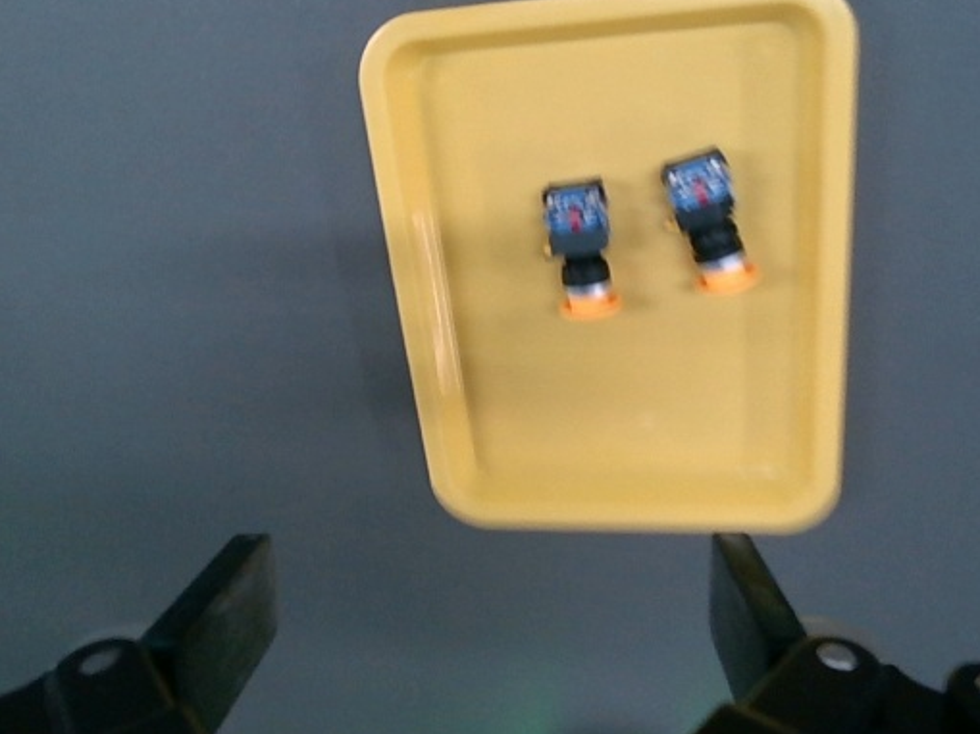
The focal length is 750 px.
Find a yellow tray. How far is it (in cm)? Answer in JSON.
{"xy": [686, 411], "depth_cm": 49.2}
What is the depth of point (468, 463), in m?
0.53
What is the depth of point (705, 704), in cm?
58.3
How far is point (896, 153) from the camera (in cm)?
41.5
